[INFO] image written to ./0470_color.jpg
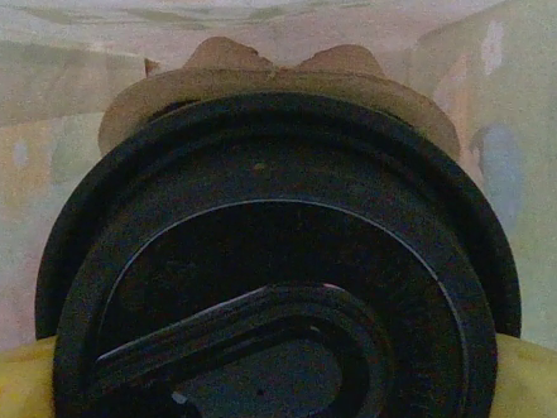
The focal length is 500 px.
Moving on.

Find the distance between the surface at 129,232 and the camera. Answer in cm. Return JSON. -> {"result_cm": 7.1}
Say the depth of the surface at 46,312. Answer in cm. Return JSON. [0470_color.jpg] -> {"result_cm": 9.0}
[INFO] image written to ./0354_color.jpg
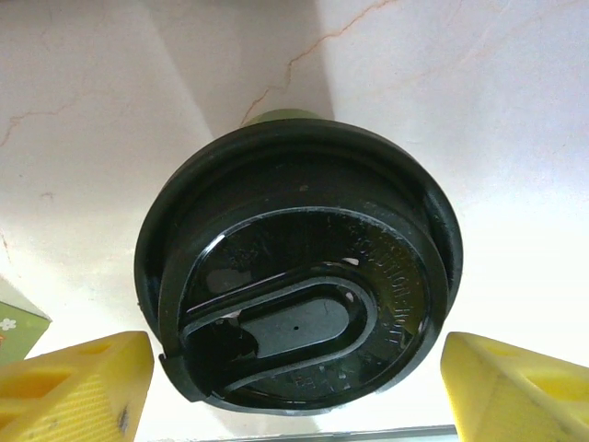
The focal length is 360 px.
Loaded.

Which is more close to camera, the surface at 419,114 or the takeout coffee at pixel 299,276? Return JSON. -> {"result": "takeout coffee at pixel 299,276"}
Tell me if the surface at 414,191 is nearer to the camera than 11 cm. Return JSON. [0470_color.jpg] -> {"result": true}
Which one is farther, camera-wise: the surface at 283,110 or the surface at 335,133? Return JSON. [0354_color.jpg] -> {"result": "surface at 283,110"}
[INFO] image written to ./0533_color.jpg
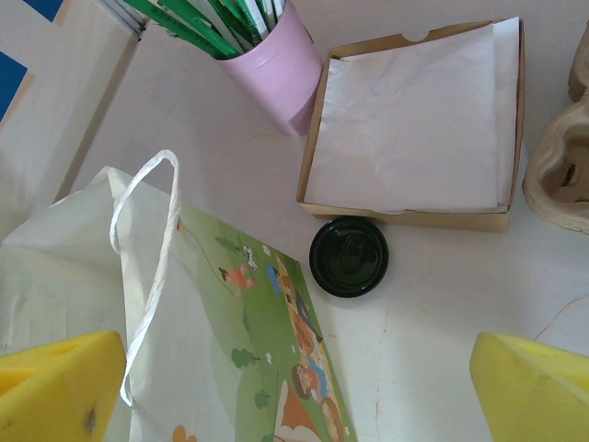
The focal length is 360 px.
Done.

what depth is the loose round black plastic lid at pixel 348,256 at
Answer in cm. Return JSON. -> {"result_cm": 40.9}
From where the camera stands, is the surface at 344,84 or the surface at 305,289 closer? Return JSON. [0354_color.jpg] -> {"result": "surface at 305,289"}
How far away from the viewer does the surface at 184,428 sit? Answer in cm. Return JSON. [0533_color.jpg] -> {"result_cm": 17.4}
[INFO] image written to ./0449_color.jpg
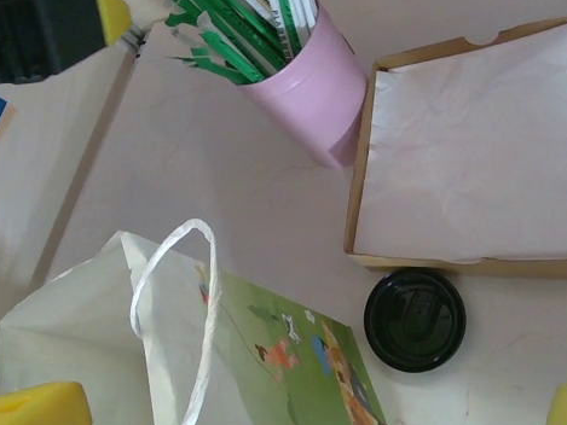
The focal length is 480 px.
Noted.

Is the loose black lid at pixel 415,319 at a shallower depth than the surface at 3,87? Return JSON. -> {"result": true}
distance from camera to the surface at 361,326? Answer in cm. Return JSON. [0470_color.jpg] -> {"result_cm": 7.6}
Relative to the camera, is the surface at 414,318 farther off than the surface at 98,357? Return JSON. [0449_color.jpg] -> {"result": true}
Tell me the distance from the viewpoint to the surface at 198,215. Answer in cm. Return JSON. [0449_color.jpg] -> {"result_cm": 62.8}
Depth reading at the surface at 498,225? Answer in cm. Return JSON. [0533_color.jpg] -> {"result_cm": 33.8}
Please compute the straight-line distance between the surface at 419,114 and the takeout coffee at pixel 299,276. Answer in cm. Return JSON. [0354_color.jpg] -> {"result_cm": 14.2}
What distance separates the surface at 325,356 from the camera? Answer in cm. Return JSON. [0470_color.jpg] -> {"result_cm": 7.9}
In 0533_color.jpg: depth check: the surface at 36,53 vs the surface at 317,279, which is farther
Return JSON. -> {"result": "surface at 36,53"}
